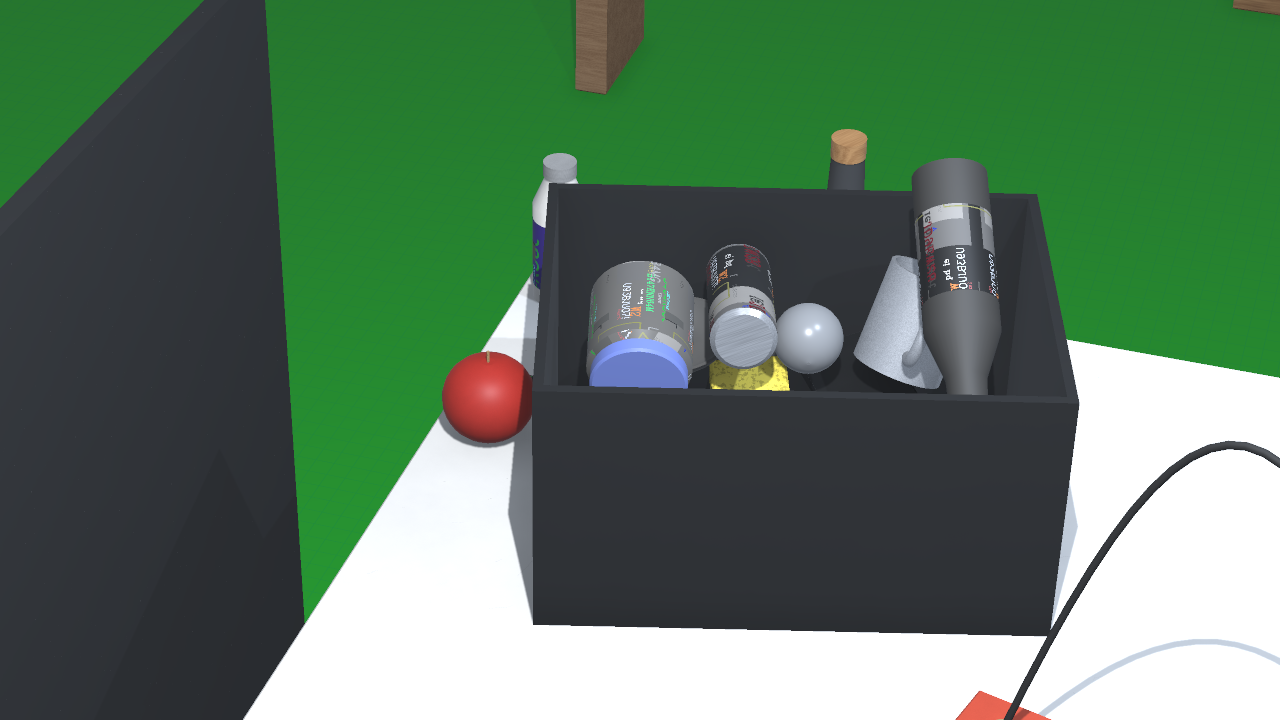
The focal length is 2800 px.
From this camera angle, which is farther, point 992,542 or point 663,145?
point 663,145

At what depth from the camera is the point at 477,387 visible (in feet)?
7.620

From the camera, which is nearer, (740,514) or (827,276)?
(740,514)

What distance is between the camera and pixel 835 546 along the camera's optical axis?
6.961ft

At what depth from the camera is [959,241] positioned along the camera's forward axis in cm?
215.7

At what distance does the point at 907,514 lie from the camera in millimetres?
2104

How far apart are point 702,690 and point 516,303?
556 mm

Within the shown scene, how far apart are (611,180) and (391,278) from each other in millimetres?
454

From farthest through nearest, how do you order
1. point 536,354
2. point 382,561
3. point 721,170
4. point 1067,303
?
point 721,170, point 1067,303, point 382,561, point 536,354

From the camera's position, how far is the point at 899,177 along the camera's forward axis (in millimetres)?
4577

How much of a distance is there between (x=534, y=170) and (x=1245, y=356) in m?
1.189

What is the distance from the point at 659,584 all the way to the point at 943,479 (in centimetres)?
23.4

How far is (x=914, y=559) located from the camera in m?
2.128

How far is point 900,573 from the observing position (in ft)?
7.006

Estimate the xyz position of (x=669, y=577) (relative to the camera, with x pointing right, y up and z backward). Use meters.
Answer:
(0.023, -0.166, -2.141)

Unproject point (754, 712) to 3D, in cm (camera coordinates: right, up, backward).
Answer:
(8.5, -26.3, -208.9)

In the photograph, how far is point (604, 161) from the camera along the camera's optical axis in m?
4.603

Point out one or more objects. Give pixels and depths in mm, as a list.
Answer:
- bottle (957,271): 2146 mm
- can (741,307): 2176 mm
